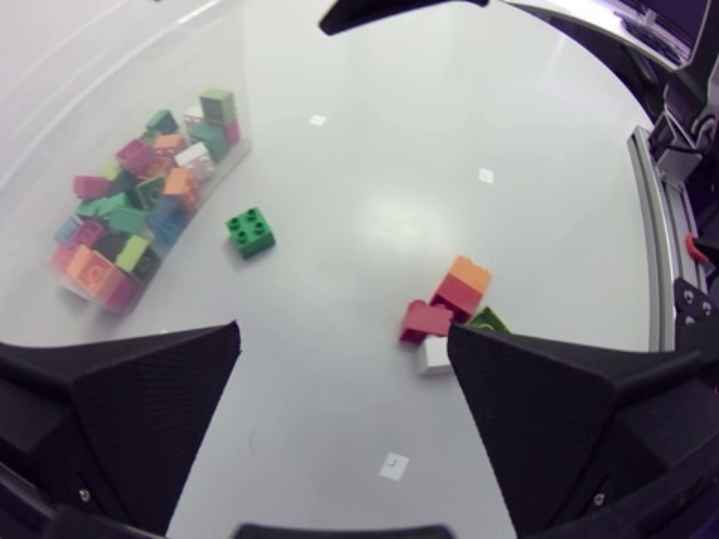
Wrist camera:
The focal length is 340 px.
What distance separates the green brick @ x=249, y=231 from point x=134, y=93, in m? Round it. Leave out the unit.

0.14

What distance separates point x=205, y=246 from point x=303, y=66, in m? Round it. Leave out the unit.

0.31

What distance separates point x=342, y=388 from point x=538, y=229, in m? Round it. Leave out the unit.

0.23

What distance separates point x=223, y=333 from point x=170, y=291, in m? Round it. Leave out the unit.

0.20

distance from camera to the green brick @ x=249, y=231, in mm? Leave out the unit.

266

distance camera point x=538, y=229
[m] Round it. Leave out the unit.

0.30

